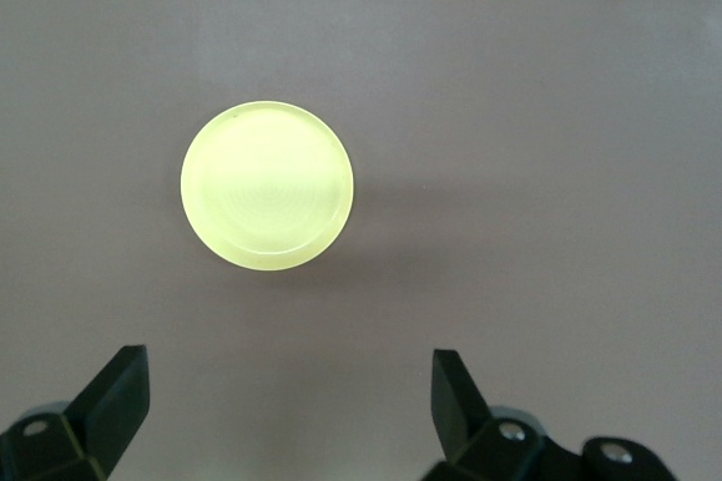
[request] gripper to the yellow plate at column 266, row 170 move?? left right up down fwd back
Measure in cm. No need to be exact. Just the number. Count left and up and forward as positive.
[reply] (+5, +3, +37)
